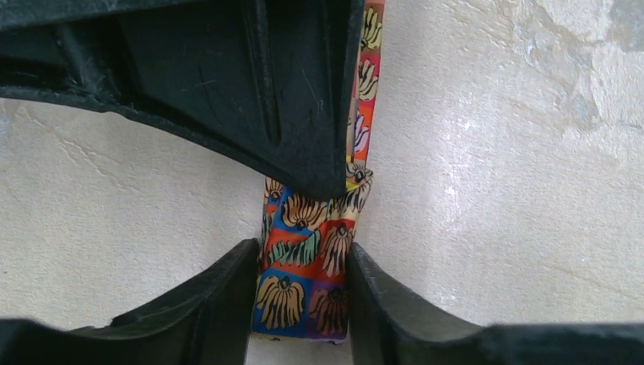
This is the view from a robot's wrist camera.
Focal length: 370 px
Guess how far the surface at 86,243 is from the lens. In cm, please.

about 15.4 centimetres

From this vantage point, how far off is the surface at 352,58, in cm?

about 9.4 centimetres

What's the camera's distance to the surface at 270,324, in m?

about 0.126 metres

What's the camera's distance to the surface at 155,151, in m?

about 0.156 metres

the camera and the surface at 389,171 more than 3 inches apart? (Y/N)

Y

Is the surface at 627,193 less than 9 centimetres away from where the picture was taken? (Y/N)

N

